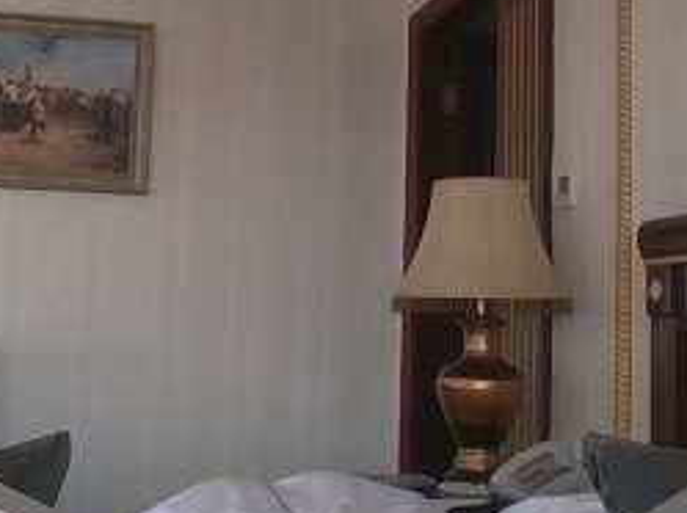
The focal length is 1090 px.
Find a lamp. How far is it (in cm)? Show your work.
Position in the image: (484, 255)
Endpoints: (443, 179), (515, 411)
Apparent size = sqrt((515 - 443)^2 + (411 - 179)^2) = 243 px
True size: about 57.8 cm
Distance from the camera = focal length * true size / apparent size = 1090 * 57.8 / 243 = 259.3 cm
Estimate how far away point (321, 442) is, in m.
3.822
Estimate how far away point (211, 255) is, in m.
3.810
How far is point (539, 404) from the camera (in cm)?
278.7
